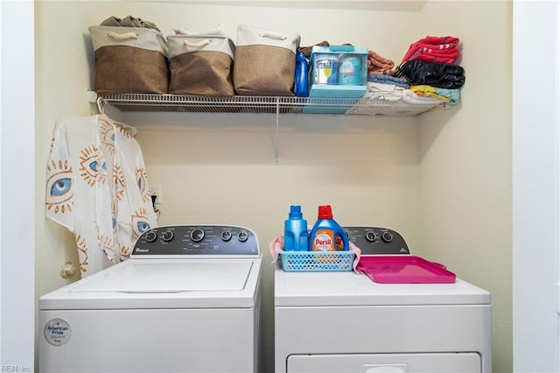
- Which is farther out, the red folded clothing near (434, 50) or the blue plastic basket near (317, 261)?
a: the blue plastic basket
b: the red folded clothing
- b
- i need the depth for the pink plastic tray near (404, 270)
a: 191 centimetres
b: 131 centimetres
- b
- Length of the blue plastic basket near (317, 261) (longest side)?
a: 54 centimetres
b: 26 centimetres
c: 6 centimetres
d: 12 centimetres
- b
